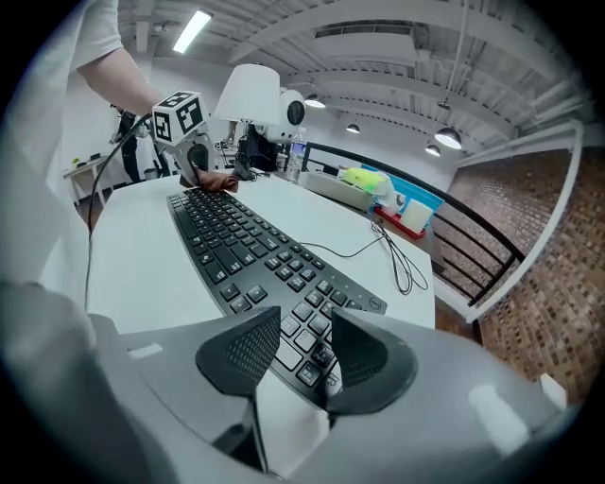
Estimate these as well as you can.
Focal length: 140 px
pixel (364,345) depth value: 7 centimeters
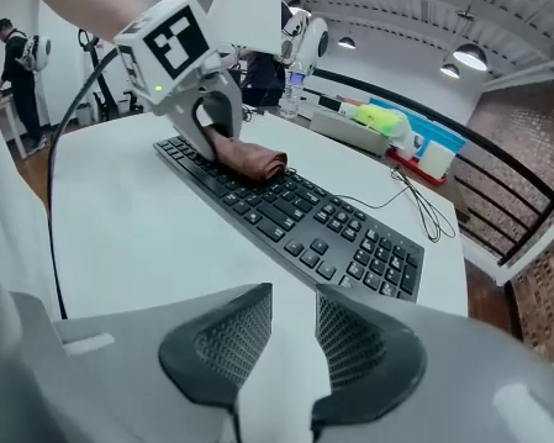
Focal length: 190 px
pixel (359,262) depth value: 18 centimeters
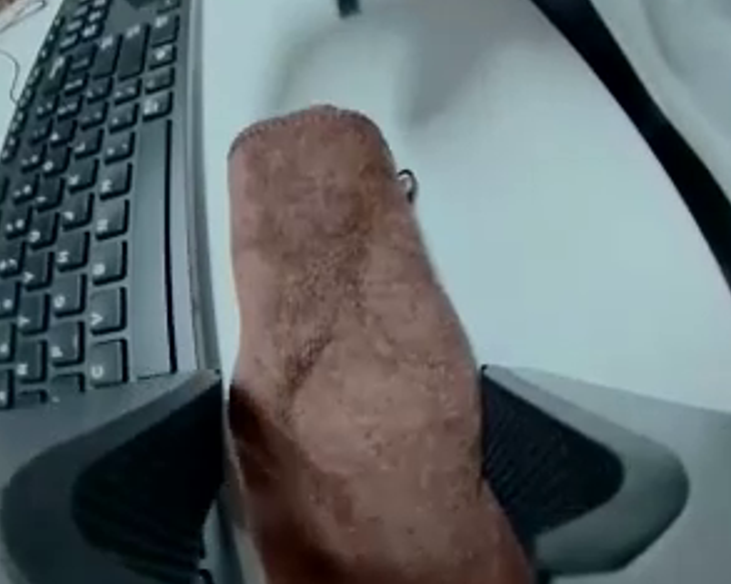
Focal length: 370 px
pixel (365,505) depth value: 10 centimeters
